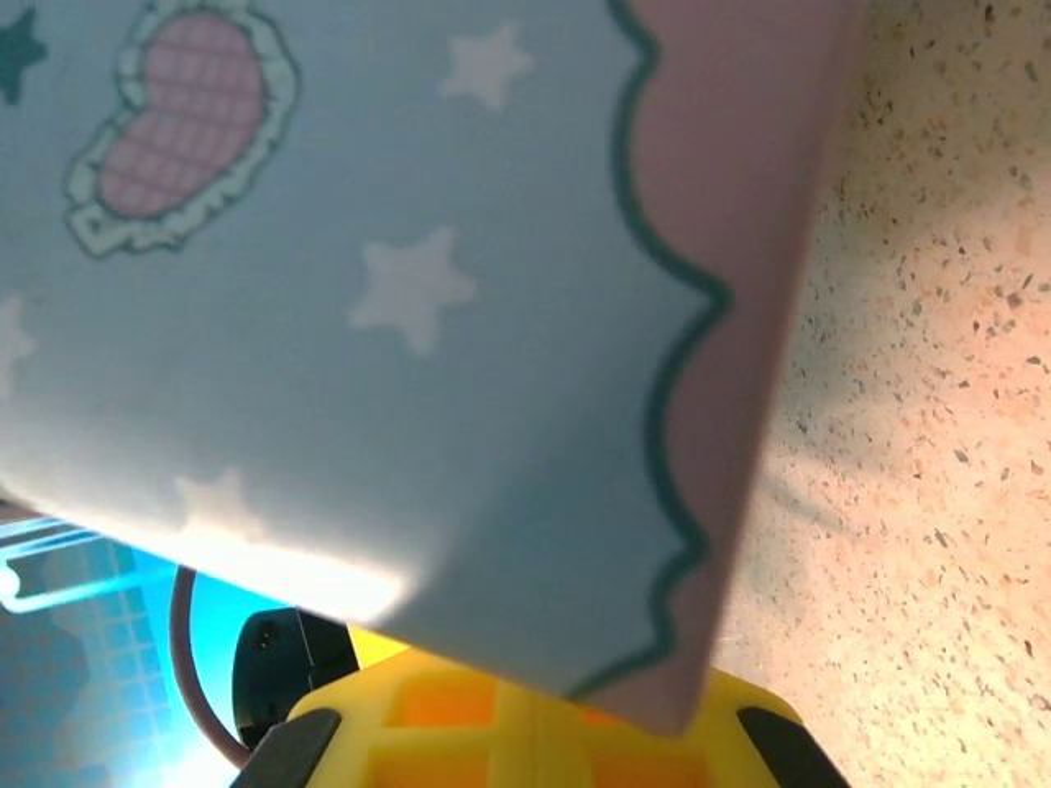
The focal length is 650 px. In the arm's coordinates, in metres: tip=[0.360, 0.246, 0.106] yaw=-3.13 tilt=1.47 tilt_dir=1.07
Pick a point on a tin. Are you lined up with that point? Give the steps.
Tin: at (413, 329)
Where the gripper would land, going straight down: right of the image
Error right in the image ≈ -0.038 m
Error up in the image ≈ 0.045 m
Image right, in the arm's axes = (cos(yaw), sin(yaw)) = (cos(-3.13), sin(-3.13)) = (-1.000, -0.012)
Image up, in the arm's axes = (-sin(yaw), cos(yaw)) = (0.012, -1.000)
Move = error right * image right + error up * image up = -0.038 * (-1.000, -0.012) + 0.045 * (0.012, -1.000) = (0.039, -0.045) m
Goal = tip + move = (0.360, 0.246) + (0.039, -0.045) = (0.399, 0.201) m
Length of the move = sqrt(0.039^2 + (-0.045)^2) = 0.060 m
Lined up (within 0.02 m)? 0.060 >= 0.02, so no
